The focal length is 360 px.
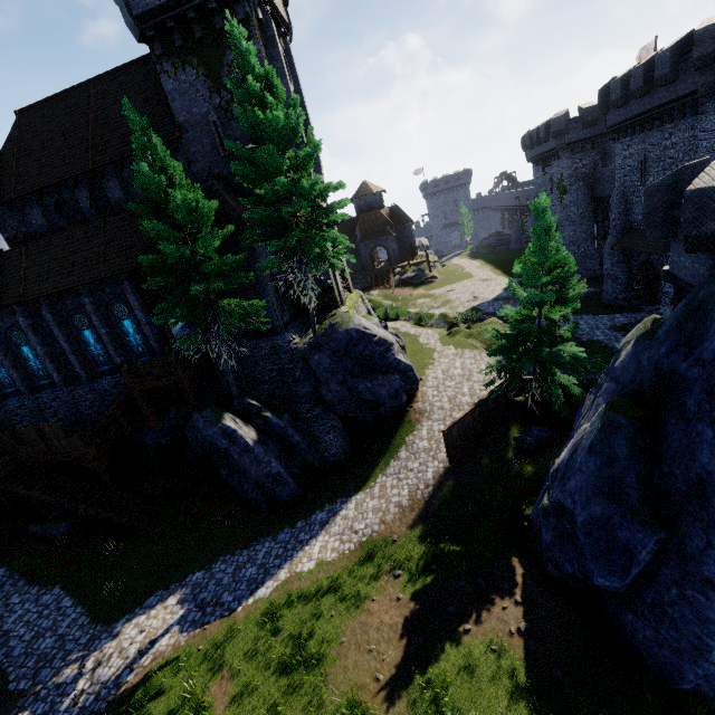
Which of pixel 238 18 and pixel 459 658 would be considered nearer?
pixel 459 658

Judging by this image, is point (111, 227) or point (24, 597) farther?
point (111, 227)

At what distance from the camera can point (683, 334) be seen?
10.3 metres

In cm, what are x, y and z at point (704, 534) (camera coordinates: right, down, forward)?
(819, 418, 845)

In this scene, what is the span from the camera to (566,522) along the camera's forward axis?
1176 cm

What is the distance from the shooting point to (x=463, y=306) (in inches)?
1644

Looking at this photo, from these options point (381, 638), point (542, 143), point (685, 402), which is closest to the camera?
point (685, 402)

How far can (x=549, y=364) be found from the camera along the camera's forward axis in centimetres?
1547

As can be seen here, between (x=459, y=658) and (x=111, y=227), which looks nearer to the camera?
(x=459, y=658)

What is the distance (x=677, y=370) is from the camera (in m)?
9.95

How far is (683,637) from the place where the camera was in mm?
8812

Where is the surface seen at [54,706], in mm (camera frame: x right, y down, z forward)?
(-10970, 12627, 12930)

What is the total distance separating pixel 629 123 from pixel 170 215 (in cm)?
3176

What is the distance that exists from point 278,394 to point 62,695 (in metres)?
14.5

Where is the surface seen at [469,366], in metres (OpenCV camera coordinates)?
(7.34, 0.62, 23.38)

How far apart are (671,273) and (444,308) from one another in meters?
30.1

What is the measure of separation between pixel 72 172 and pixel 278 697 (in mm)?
28229

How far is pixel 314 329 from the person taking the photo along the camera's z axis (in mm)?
18438

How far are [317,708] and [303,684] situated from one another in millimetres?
891

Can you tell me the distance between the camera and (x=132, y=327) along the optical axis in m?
22.1

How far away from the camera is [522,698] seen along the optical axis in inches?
382

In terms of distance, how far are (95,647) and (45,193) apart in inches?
991

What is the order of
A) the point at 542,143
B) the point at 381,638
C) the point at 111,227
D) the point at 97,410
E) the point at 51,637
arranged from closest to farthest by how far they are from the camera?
the point at 381,638 < the point at 51,637 < the point at 111,227 < the point at 97,410 < the point at 542,143
